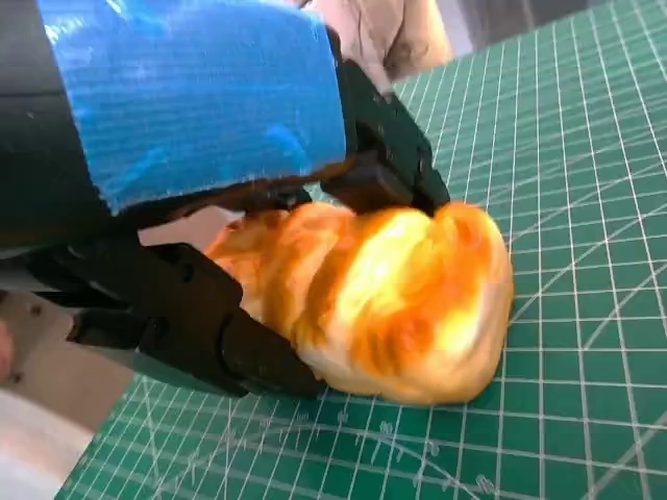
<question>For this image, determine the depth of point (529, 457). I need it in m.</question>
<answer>0.098 metres.</answer>
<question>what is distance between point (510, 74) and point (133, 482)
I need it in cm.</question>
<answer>27.4 centimetres.</answer>
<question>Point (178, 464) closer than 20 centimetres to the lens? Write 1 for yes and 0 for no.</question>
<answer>1</answer>
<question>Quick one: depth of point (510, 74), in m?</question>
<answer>0.234 metres.</answer>
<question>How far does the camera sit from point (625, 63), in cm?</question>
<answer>18.8 centimetres.</answer>
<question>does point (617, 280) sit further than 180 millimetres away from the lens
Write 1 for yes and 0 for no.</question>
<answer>0</answer>
